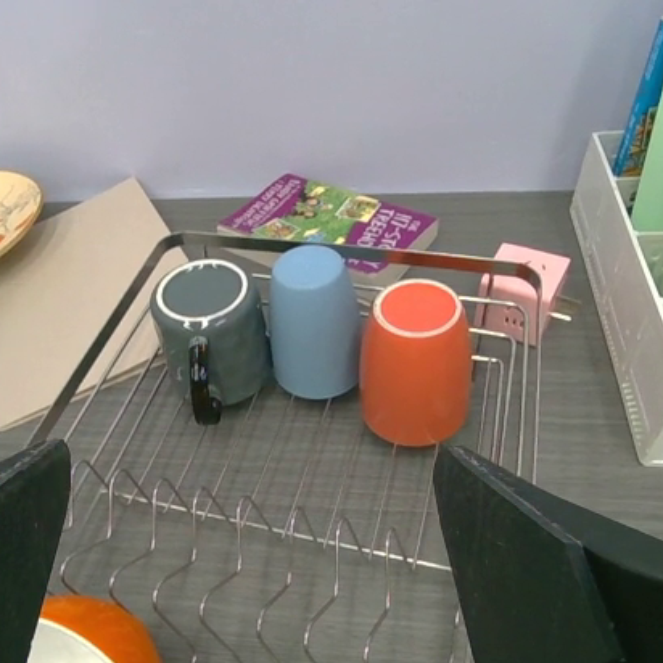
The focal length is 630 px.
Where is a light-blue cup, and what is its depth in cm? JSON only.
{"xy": [314, 306], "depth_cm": 45.1}
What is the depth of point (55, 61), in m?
0.691
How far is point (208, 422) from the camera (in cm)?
48.0
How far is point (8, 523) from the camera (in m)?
0.114
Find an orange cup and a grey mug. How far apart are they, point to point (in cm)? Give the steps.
Orange cup: at (414, 358), depth ≈ 41.1 cm
Grey mug: at (206, 304), depth ≈ 46.8 cm
Gap in the image plane ≈ 14.6 cm
Depth gap = 46.8 - 41.1 = 5.7 cm
Straight-line distance = √(gap in the image plane² + depth gap²) = √(14.6² + 5.7²) = 15.7 cm
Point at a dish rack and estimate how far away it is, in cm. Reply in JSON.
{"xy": [267, 538], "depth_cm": 46.3}
